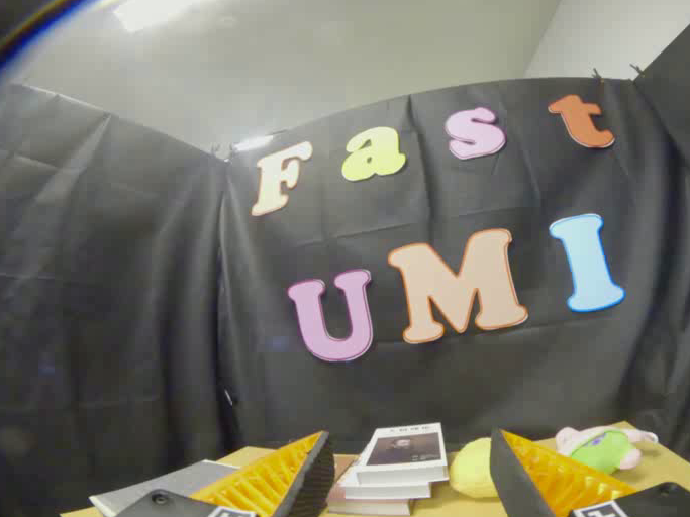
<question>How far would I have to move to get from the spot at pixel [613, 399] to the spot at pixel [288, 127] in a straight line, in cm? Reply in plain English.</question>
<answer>About 178.8 centimeters.</answer>
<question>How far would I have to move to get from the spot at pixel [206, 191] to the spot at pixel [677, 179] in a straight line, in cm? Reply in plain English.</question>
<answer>About 187.0 centimeters.</answer>
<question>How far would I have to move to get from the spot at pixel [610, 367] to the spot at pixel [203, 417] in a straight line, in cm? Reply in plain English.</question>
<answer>About 136.1 centimeters.</answer>
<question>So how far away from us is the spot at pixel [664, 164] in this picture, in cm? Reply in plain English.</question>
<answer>Roughly 68.4 centimeters.</answer>
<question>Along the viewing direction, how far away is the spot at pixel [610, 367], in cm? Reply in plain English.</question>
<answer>Estimated at 65.5 centimeters.</answer>
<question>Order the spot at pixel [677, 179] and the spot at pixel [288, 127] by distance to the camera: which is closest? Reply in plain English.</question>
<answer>The spot at pixel [677, 179] is in front.</answer>
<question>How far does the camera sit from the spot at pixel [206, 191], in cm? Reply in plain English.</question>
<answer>Looks like 142.4 centimeters.</answer>
